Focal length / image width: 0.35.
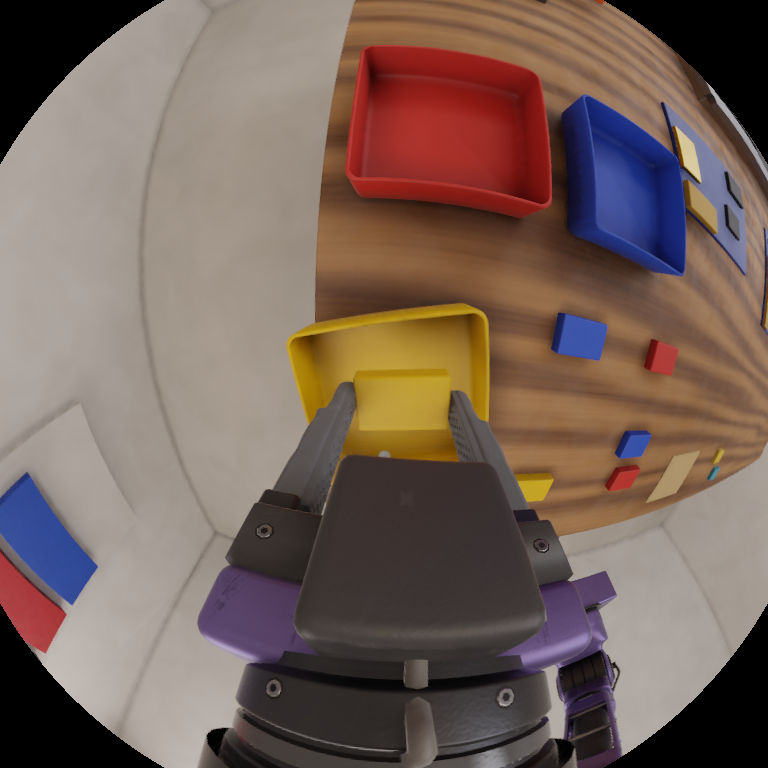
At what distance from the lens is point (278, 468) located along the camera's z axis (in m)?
1.301

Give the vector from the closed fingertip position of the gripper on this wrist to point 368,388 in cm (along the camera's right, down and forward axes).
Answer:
(-2.1, -0.6, -1.6)

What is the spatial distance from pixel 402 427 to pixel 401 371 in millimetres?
34

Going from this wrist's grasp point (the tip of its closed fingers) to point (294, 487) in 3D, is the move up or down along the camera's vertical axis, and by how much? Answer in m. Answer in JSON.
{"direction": "down", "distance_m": 0.025}

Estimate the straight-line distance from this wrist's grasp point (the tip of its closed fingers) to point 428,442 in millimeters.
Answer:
101

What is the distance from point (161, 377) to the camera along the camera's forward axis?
1.144 metres

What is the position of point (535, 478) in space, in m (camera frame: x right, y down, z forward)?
(0.172, 0.107, 0.256)

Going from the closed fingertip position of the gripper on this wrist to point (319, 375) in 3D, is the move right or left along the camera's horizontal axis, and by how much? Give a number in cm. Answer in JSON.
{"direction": "left", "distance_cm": 6.8}

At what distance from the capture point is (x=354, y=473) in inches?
1.75

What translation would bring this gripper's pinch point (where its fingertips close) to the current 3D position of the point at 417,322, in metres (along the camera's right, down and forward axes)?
(0.015, -0.058, 0.040)

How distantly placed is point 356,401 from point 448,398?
2.12 inches

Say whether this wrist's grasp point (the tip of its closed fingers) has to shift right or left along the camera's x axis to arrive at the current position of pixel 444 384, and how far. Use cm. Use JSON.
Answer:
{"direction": "right", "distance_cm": 2.2}

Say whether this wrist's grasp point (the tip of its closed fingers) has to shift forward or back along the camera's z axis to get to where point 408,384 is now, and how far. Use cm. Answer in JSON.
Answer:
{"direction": "back", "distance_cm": 1.9}

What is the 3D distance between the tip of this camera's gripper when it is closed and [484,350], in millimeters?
66

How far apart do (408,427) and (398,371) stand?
3.5 centimetres

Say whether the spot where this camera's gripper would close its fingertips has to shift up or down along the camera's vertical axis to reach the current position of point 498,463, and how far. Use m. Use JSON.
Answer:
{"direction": "down", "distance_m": 0.023}

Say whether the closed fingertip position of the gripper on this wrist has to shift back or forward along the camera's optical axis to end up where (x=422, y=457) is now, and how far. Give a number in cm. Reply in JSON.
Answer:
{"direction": "forward", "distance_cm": 7.8}

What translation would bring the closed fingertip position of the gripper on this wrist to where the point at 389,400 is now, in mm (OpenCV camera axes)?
(-9, 1, -14)

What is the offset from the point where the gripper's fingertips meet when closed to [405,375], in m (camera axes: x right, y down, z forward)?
(0.000, -0.014, -0.019)

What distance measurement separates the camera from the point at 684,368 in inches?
7.76
